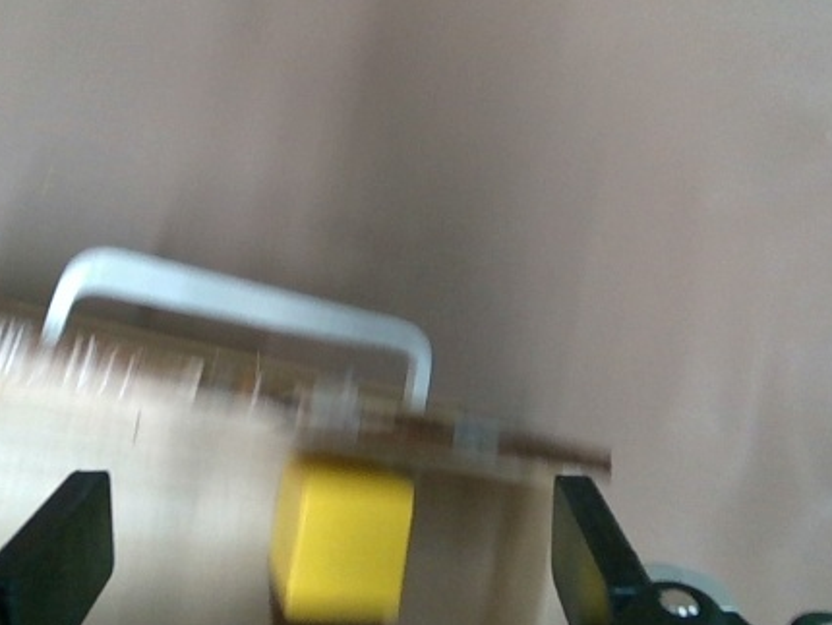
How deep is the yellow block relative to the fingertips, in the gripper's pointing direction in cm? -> 18.6 centimetres from the fingertips.
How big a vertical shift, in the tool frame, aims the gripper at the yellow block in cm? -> 11.5 centimetres down in the tool frame.
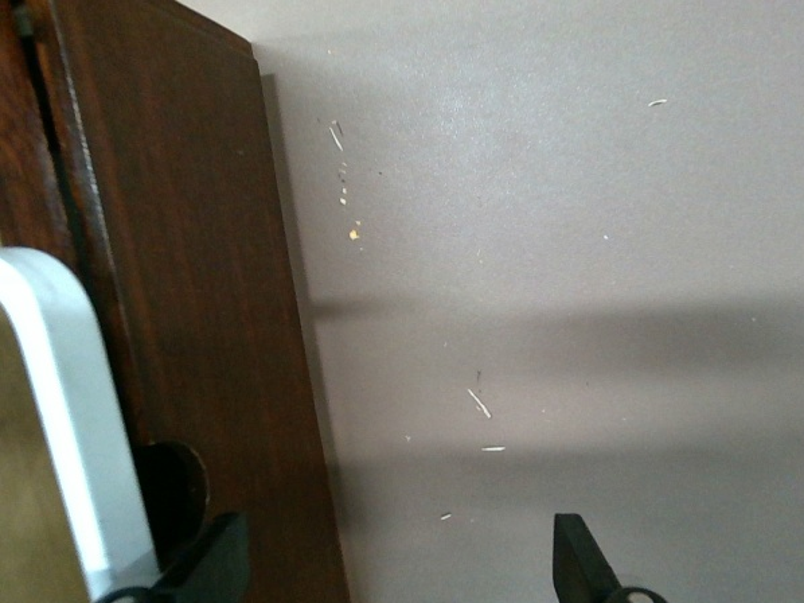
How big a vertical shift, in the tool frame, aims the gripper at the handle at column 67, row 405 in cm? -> 5.0 centimetres up in the tool frame.
